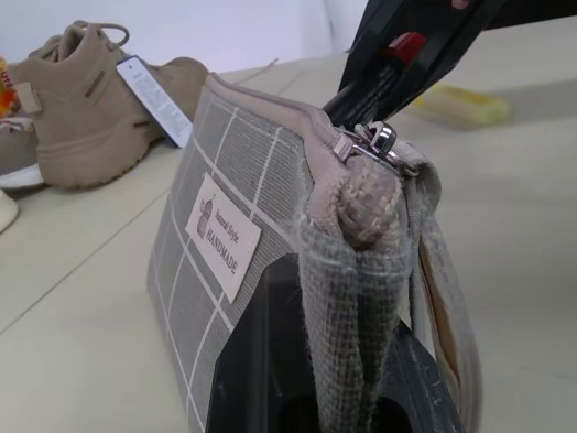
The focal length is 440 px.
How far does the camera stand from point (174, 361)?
19.0 centimetres

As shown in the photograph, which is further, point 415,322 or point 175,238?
point 175,238

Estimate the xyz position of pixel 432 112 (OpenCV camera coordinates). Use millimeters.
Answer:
(122, -88, 381)

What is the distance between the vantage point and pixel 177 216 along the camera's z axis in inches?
7.98

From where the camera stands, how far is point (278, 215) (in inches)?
4.80

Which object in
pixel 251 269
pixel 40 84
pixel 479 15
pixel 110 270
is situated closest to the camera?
pixel 251 269

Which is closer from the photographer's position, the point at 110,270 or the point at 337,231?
the point at 337,231

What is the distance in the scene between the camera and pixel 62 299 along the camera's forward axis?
0.272m

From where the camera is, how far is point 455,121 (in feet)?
1.172

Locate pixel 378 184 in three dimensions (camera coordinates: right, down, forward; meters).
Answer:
(0.013, -0.005, 0.067)

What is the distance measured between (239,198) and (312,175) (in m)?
0.063

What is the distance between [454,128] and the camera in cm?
34.6

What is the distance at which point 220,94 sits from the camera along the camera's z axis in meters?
0.178

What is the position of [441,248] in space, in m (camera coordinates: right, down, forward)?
(0.038, 0.008, 0.112)

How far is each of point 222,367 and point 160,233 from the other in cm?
17.7

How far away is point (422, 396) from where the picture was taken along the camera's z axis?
6.1 cm

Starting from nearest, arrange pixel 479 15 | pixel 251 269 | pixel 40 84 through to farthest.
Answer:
1. pixel 251 269
2. pixel 479 15
3. pixel 40 84

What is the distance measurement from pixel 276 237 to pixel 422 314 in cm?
4.2

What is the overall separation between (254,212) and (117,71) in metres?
0.366

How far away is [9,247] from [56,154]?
96mm

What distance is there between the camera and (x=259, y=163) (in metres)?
0.137

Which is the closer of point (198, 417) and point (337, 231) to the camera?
point (337, 231)

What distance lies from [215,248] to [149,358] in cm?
8.3
